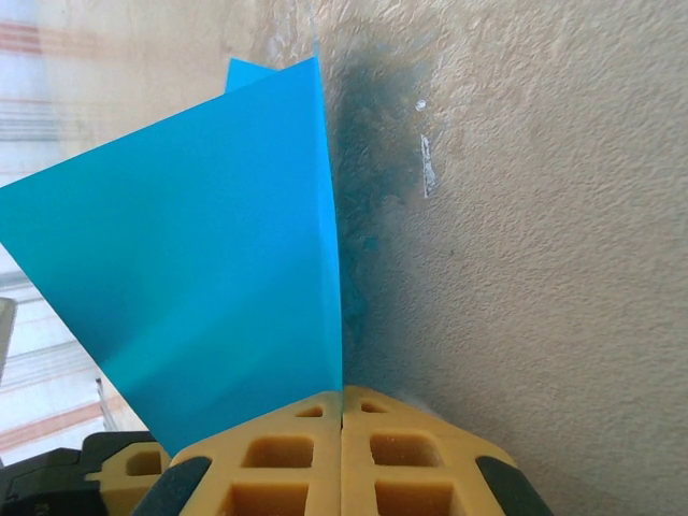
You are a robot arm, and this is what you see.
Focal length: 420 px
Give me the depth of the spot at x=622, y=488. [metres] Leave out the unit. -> 0.067
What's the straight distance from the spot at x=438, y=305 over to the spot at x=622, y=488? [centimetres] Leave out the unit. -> 4.3
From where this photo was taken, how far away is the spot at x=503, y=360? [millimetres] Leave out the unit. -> 80
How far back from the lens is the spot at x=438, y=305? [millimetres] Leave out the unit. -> 90
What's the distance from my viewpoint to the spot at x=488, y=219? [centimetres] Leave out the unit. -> 7.7
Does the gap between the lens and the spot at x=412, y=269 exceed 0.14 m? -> No
